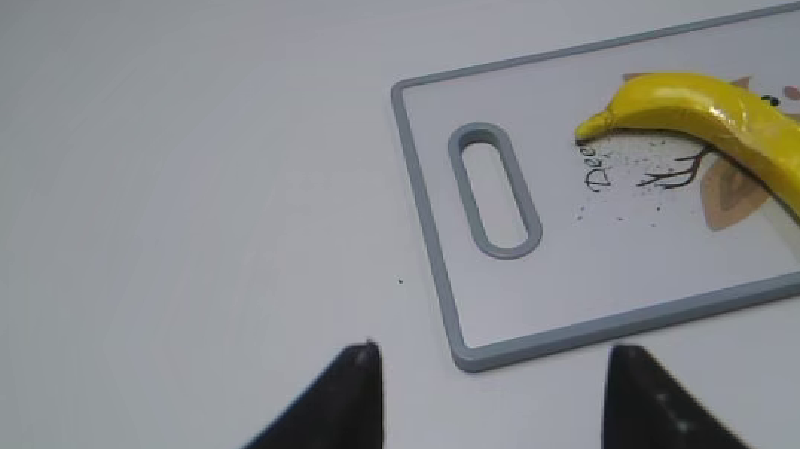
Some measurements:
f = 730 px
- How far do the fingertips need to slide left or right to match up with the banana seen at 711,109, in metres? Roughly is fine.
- right: 0.14 metres
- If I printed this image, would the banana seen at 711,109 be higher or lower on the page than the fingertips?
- higher
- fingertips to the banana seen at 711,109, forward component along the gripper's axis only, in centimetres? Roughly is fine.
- 33 centimetres
